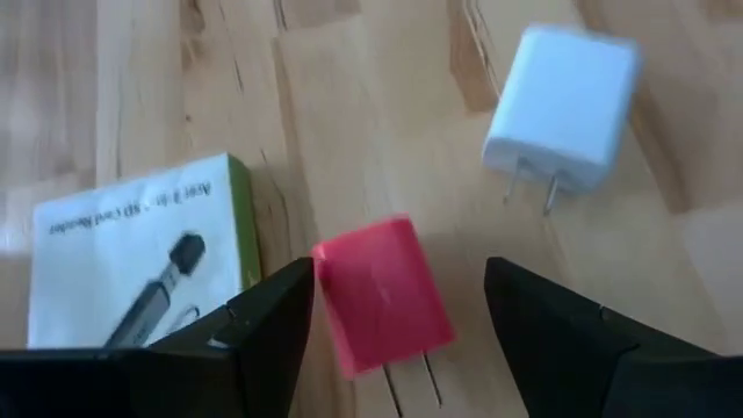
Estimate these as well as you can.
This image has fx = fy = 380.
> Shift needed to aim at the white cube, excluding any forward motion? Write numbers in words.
Right by forty-seven millimetres / up by forty-four millimetres
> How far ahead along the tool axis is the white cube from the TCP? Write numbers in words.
Twenty-two millimetres
